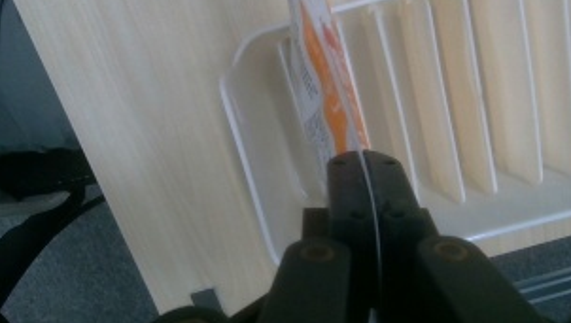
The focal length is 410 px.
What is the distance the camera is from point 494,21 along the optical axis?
247 millimetres

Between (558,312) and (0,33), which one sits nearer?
(0,33)

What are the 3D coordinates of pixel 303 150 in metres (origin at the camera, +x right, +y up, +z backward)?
(0.014, 0.008, -0.306)

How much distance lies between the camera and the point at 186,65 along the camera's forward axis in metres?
0.294

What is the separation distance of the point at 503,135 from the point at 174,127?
23.5 cm

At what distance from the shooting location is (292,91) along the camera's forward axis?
0.290m

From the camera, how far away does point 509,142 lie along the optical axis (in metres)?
0.272

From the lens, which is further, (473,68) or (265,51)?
(265,51)

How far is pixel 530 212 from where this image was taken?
0.231 m

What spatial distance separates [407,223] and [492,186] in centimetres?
22.1

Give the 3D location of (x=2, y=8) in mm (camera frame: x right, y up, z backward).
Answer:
(-233, 127, -359)

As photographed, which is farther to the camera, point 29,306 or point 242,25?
point 29,306

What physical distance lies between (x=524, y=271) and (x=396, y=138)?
3.465 feet

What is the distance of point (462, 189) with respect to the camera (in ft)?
0.908

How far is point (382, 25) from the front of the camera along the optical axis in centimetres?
26.6

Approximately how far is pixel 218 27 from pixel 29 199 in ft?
1.088

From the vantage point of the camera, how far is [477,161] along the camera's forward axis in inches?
10.94

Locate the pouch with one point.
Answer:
(320, 53)

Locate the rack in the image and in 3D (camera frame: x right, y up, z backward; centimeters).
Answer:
(536, 84), at (17.0, 5.3, -26.3)
